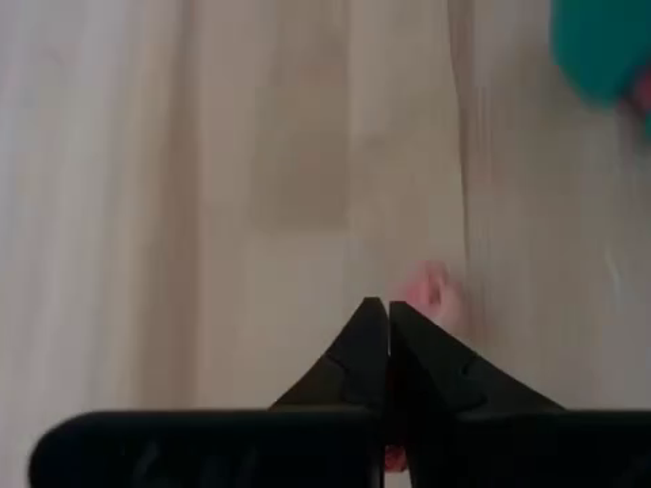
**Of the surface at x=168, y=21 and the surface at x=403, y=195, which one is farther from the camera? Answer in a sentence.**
The surface at x=168, y=21 is farther.

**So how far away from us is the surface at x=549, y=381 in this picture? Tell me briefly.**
About 14.7 cm from the camera.

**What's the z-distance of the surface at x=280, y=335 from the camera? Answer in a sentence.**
The depth is 17.7 cm.

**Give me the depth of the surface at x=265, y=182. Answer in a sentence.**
I'd say 19.3 cm.

